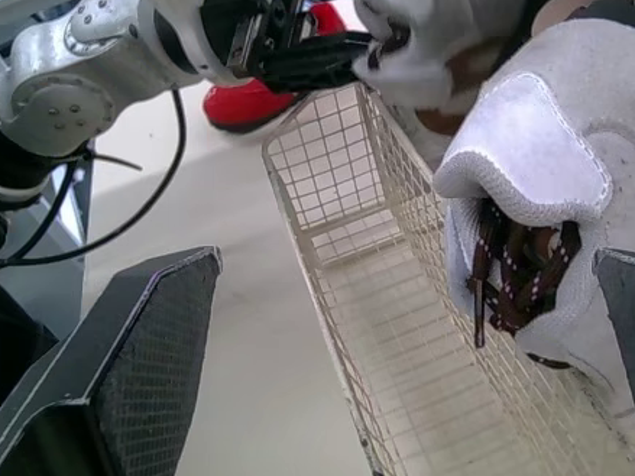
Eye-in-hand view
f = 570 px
From where the picture was taken, point (x=384, y=375) is about thirty-four centimetres away.
Seen from the camera, point (x=68, y=90) lies at a depth of thirty-two centimetres.
Point (x=230, y=115) lies at roughly fifty-one centimetres from the camera.
Checking point (x=399, y=102) against point (x=505, y=394), the farther from the camera turns out to be point (x=505, y=394).
Seen from the camera, point (x=148, y=48) lies at a depth of thirty-one centimetres.
Point (x=10, y=88) appears at a camera distance of thirty-two centimetres.
The estimated distance from point (x=10, y=88) to point (x=505, y=394) is thirty-two centimetres.
